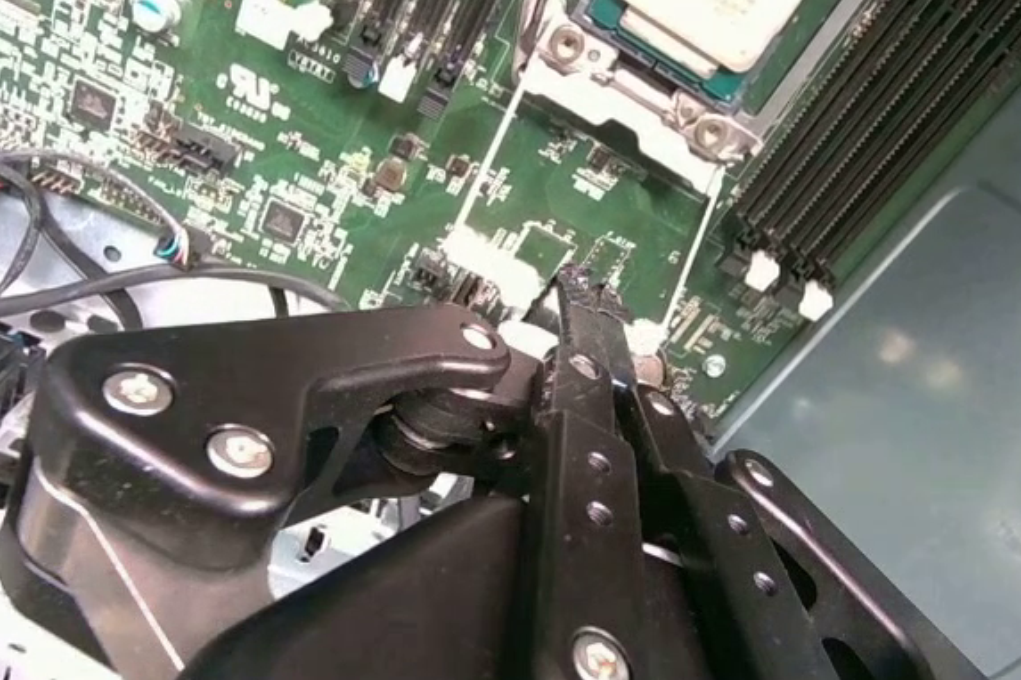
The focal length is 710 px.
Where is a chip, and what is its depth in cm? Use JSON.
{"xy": [93, 105], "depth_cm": 19.5}
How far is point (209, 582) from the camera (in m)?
0.066
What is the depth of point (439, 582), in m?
0.070
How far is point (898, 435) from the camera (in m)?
0.183
